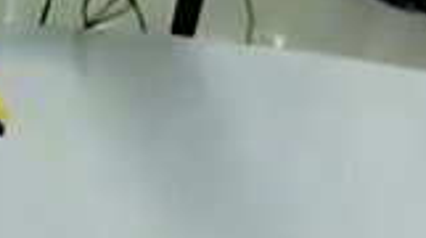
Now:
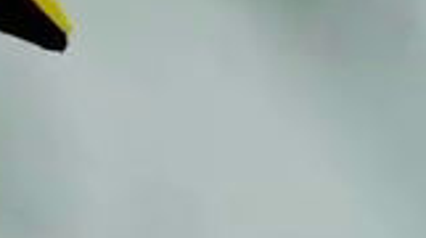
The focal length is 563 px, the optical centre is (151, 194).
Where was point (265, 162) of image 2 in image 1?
[88, 205]
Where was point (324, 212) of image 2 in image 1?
[115, 233]
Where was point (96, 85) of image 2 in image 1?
out of view
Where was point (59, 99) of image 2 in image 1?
out of view
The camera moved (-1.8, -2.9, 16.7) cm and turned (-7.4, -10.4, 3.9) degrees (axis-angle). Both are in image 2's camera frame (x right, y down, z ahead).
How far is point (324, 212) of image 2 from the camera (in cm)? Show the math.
Same point in image 1: (115, 233)
Lens distortion: too large to triangulate
Depth by eye ≈ 18.7 cm
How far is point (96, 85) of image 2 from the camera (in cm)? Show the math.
Same point in image 1: out of view, so can't triangulate
Depth by eye ≈ 24.0 cm
